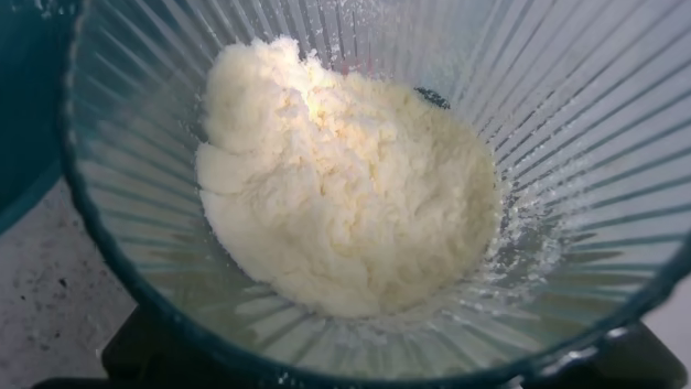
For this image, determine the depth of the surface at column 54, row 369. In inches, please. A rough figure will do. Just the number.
7
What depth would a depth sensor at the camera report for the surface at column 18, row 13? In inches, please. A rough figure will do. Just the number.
6
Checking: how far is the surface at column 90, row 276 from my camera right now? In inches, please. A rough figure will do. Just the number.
8
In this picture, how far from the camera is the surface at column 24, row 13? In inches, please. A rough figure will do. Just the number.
6
